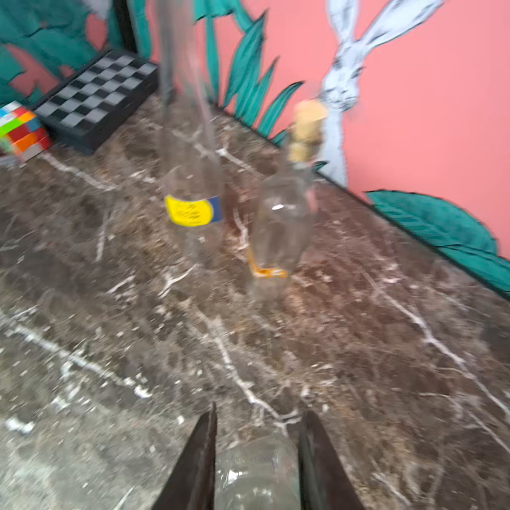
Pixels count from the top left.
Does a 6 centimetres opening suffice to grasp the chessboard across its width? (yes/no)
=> No.
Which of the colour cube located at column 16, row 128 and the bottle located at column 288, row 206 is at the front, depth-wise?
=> The bottle.
